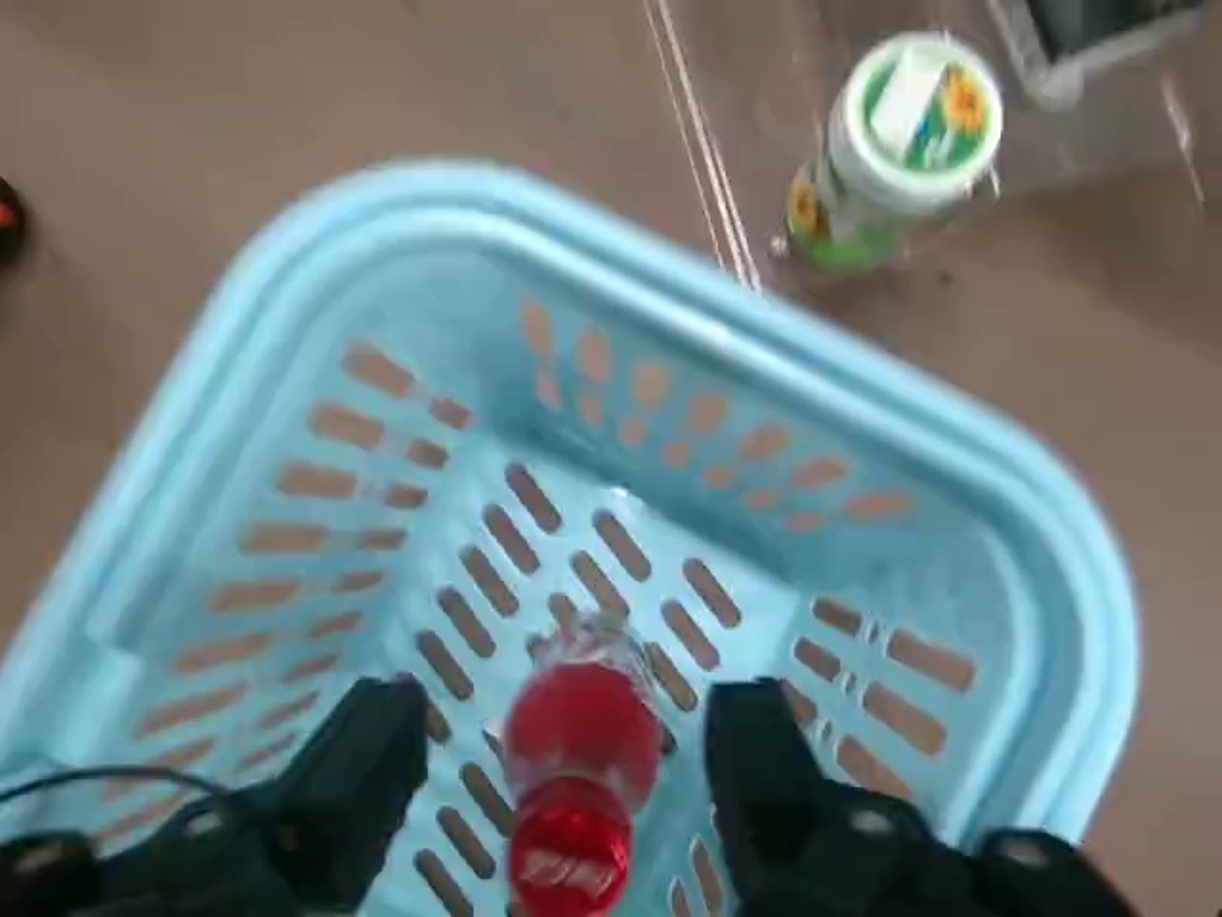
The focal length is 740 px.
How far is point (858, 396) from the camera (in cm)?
17.4
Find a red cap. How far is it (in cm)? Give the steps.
Pixel: (569, 845)
Edge pixels: (510, 847), (631, 847)
Apparent span = 631 - 510 = 121 px
Real span: about 2.6 cm
Distance = focal length * real span / apparent span = 740 * 2.6 / 121 = 15.9 cm
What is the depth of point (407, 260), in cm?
18.2
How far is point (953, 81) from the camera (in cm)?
24.3
